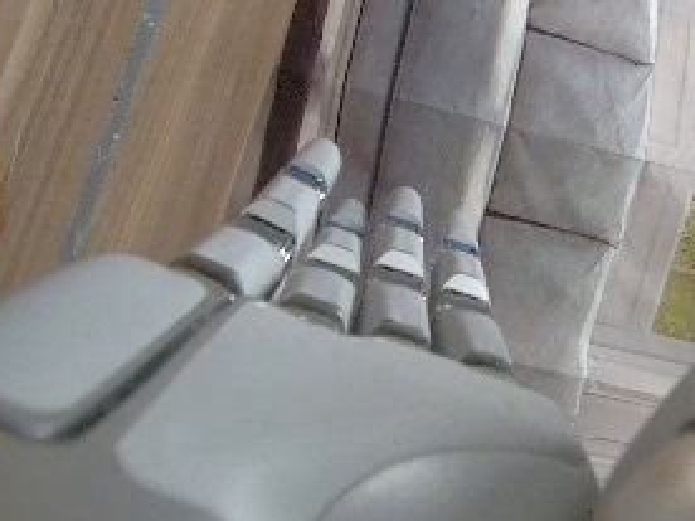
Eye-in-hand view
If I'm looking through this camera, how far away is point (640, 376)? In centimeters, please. around 56.7 centimeters
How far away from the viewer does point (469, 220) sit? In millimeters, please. around 565 millimeters
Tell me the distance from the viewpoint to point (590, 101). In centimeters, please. around 52.7 centimeters
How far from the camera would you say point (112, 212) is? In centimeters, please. around 37.8 centimeters
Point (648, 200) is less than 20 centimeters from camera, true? no
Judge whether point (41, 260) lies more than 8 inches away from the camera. yes
